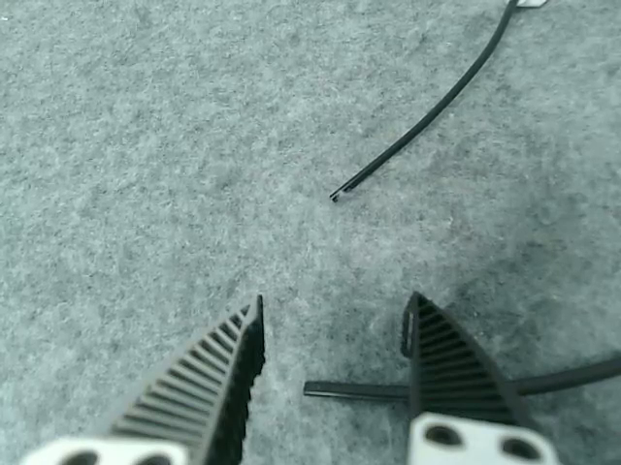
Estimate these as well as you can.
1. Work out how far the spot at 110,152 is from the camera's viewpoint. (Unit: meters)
Close to 0.234 m.
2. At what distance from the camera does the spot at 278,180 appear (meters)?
The camera is 0.202 m from the spot at 278,180.
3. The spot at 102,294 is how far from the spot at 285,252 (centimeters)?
The distance is about 8.7 cm.
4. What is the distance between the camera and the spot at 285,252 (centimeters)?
Roughly 18.7 cm.
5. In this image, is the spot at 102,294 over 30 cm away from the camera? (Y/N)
N
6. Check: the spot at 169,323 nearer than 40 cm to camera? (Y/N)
Y
